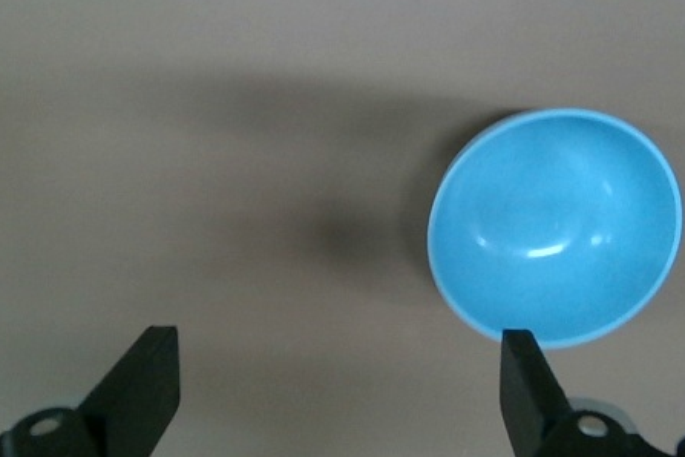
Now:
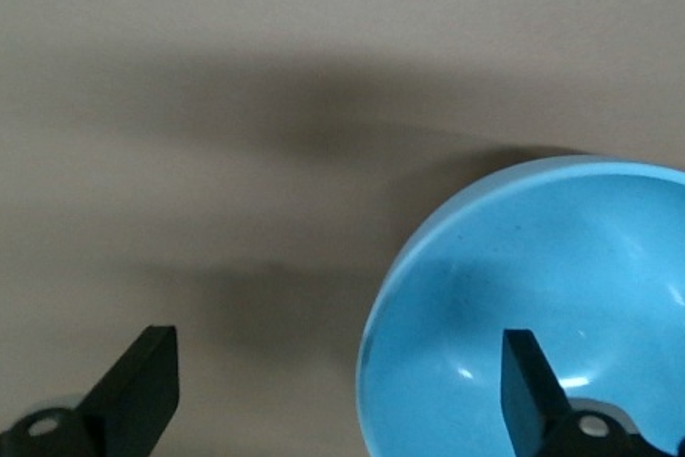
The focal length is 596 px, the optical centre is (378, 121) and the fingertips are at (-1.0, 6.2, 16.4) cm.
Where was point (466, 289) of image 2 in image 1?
[484, 195]
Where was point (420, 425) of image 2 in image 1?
[461, 271]
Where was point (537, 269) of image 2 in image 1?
[526, 182]
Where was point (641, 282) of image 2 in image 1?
[588, 187]
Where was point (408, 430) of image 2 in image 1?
[455, 272]
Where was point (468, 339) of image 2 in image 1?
[486, 226]
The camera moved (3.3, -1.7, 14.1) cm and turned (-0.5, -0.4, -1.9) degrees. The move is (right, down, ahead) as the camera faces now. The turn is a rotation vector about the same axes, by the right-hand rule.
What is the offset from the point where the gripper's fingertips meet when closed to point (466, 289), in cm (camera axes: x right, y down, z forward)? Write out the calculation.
In image 1: (484, 195)
Lens distortion: small
With the camera's turn undone = (484, 195) rotated by (0.5, 0.4, 1.9) degrees = (486, 193)
Shift in y = 193 - 289 = -96 px
Pixels from centre = 193 - 121 = 72 px
Depth = (focal length * move down - pixels from centre * move ahead) / shift = (596 * (-1.7) - 72 * 14.1) / (-96) = (-1013.2 - 1015.2) / (-96) = -2028.4 / (-96) = 21.1 cm
Right of the camera = (x - centre x) * depth / focal length = (466 - 378) * 21.1 / 596 = 3.1 cm
Down from the camera = (y - centre y) * depth / focal length = (289 - 121) * 21.1 / 596 = 5.9 cm
From the fingertips = (right, down, depth) - fingertips = (3.1, 5.9, 21.1) - (-1.0, 6.2, 16.4) = (4.1, -0.3, 4.7) cm
Between the fingers? no
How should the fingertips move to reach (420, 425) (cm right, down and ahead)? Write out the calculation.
In image 1: (461, 271)
Lens distortion: small
With the camera's turn undone = (461, 271) rotated by (0.5, 0.4, 1.9) degrees = (460, 268)
Shift in y = 268 - 425 = -157 px
Pixels from centre = 268 - 121 = 147 px
Depth = (focal length * move down - pixels from centre * move ahead) / shift = (596 * (-1.7) - 147 * 14.1) / (-157) = (-1013.2 - 2072.7) / (-157) = -3085.9 / (-157) = 19.7 cm
Right of the camera = (x - centre x) * depth / focal length = (420 - 378) * 19.7 / 596 = 1.4 cm
Down from the camera = (y - centre y) * depth / focal length = (425 - 121) * 19.7 / 596 = 10.0 cm
From the fingertips = (right, down, depth) - fingertips = (1.4, 10.0, 19.7) - (-1.0, 6.2, 16.4) = (2.4, 3.8, 3.3) cm
Between the fingers? no
